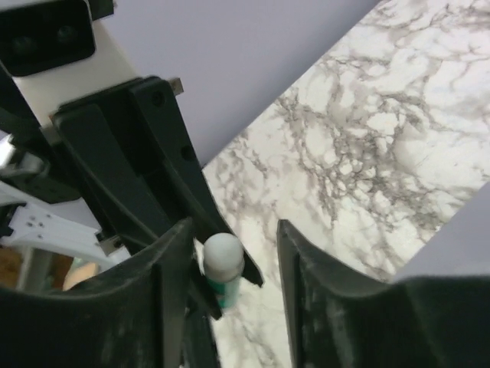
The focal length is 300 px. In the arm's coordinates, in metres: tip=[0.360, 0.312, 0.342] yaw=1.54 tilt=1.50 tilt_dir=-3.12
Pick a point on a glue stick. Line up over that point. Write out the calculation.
Glue stick: at (223, 262)
Where the gripper would land: (411, 324)
Error right in the image: about 0.002 m
Error up in the image: about -0.022 m, ignoring height (the point only appears above the landing spot because of the viewpoint)
Image right, in the arm's axes = (cos(yaw), sin(yaw)) = (cos(1.54), sin(1.54)) = (0.031, 1.000)
Image up, in the arm's axes = (-sin(yaw), cos(yaw)) = (-1.000, 0.031)
Move = error right * image right + error up * image up = 0.002 * (0.031, 1.000) + (-0.022) * (-1.000, 0.031) = (0.022, 0.001) m
Goal = tip + move = (0.360, 0.312) + (0.022, 0.001) = (0.382, 0.313) m
Length of the move = sqrt(0.022^2 + 0.001^2) = 0.022 m
Lined up before the move (within 0.02 m)? 0.022 >= 0.02, so no
